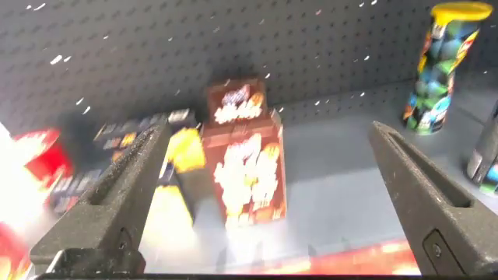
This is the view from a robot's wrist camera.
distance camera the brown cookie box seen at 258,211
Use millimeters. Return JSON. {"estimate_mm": 341}
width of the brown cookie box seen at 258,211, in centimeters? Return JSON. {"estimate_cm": 8.4}
